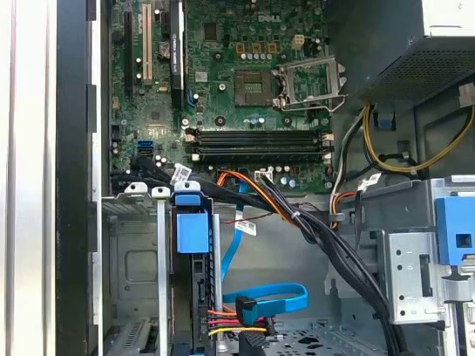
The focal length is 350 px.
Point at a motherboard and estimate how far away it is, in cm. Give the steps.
Pixel: (224, 86)
Edge pixels: (112, 97), (336, 97)
Apparent span = 336 − 112 = 224 px
Physical span ≈ 24.1 cm
Depth = focal length × physical span ÷ apparent span = 350 × 24.1 ÷ 224 = 37.7 cm
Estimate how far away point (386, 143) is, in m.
0.40
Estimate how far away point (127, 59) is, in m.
0.38
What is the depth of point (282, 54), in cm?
39.2
